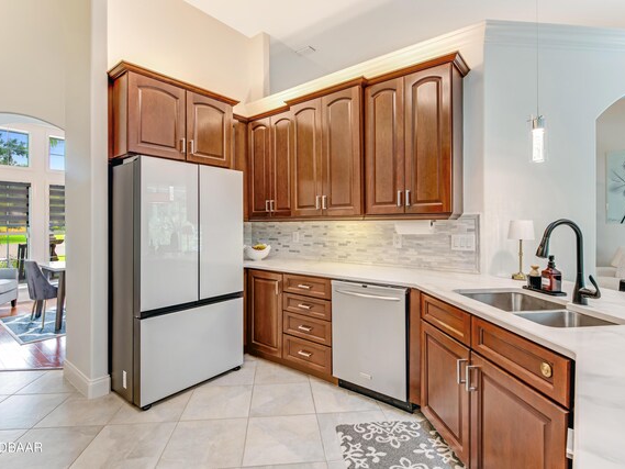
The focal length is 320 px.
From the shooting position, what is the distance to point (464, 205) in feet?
8.28

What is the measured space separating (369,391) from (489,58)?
2.62 m

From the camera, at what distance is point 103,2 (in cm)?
245

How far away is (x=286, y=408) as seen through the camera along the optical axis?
2.29 meters

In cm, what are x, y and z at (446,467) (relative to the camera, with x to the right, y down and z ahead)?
(71, 123, 172)

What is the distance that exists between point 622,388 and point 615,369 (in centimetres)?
6

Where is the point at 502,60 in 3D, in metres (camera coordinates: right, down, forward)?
(1.41, -1.29, 2.43)

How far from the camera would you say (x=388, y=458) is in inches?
70.4

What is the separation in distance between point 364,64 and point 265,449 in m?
2.96

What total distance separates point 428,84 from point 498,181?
0.88 meters

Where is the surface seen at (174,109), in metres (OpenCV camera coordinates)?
(-1.09, -0.99, 2.52)

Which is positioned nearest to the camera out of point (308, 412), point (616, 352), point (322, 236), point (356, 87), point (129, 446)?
point (616, 352)

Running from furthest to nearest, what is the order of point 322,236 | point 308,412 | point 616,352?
point 322,236, point 308,412, point 616,352

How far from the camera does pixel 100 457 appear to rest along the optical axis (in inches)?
69.6

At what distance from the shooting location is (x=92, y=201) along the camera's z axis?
7.76ft

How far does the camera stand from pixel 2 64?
276 cm

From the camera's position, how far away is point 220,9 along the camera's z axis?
326cm

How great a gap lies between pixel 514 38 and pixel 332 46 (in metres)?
1.95

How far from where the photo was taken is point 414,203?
2.45 m

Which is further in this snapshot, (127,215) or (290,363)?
(290,363)

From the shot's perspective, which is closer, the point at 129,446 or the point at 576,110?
the point at 129,446

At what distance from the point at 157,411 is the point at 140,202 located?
57.2 inches

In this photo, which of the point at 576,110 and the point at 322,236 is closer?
the point at 576,110
